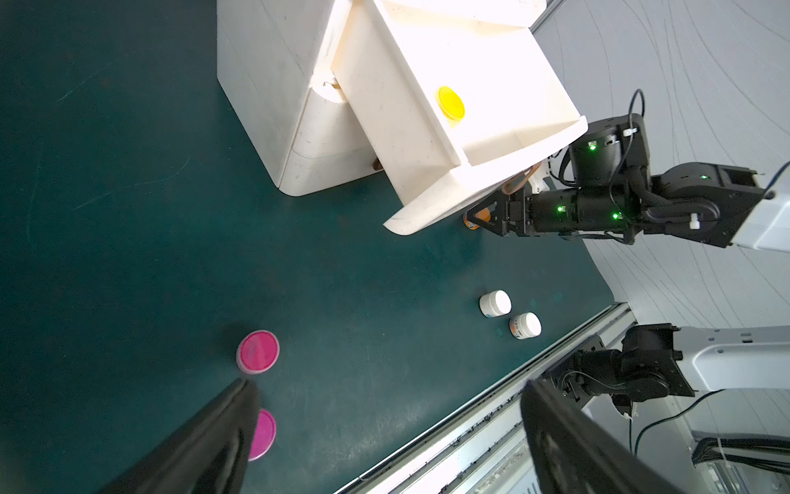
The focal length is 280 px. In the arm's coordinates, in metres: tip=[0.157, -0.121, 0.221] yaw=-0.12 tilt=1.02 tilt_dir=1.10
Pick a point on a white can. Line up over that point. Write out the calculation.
White can: pixel (495, 302)
Where the gripper would land: (281, 389)
Offset right in the image ≈ 0.275 m
Offset up in the image ≈ 0.106 m
Image right, in the arm's axes = (cos(yaw), sin(yaw)) = (cos(-0.12), sin(-0.12)) = (0.993, -0.120)
Image up, in the arm's axes = (-sin(yaw), cos(yaw)) = (0.120, 0.993)
Move = offset right × image right + offset up × image up = 0.275 × (0.993, -0.120) + 0.106 × (0.120, 0.993) = (0.286, 0.072) m
New position = tip + move = (0.157, -0.121) + (0.286, 0.072) = (0.443, -0.049) m
Length of the move = √(0.286² + 0.072²) = 0.295 m
Lined up to begin with (within 0.02 m)? 0.295 ≥ 0.02, so no
